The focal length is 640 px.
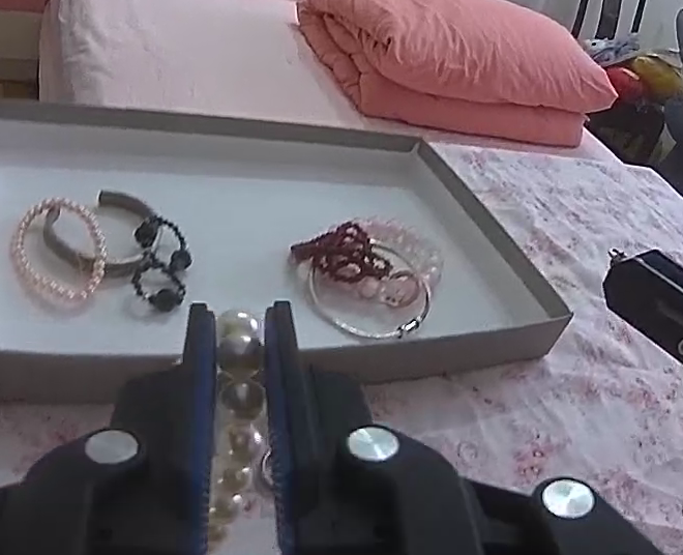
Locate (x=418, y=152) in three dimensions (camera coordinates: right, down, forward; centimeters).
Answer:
(6.2, -9.7, 49.7)

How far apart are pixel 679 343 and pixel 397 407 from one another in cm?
17.2

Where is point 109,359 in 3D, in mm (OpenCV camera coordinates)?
(-89, 34, 237)

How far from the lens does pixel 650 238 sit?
585 mm

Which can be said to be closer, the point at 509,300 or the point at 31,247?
the point at 31,247

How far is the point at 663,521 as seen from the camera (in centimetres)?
30.6

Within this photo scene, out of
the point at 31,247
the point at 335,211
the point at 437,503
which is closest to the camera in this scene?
the point at 437,503

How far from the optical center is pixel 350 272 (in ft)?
1.198

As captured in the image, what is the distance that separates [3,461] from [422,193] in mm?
358

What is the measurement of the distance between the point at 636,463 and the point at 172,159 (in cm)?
35.5

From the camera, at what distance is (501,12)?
56.57 inches

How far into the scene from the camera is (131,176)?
15.13 inches

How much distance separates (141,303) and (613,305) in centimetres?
21.9

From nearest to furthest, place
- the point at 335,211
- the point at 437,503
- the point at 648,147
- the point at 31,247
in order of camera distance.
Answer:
1. the point at 437,503
2. the point at 31,247
3. the point at 335,211
4. the point at 648,147

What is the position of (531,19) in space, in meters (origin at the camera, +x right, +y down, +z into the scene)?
(0.503, -0.629, 1.474)

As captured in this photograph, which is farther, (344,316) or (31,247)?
(344,316)

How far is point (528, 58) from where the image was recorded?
137.5 centimetres

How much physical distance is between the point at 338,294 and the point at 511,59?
117.2 centimetres

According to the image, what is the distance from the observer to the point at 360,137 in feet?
1.554

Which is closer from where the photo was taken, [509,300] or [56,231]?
[56,231]

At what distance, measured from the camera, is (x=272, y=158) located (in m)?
0.448

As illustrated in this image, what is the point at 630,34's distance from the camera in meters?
2.598

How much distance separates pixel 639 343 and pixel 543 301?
0.110 m
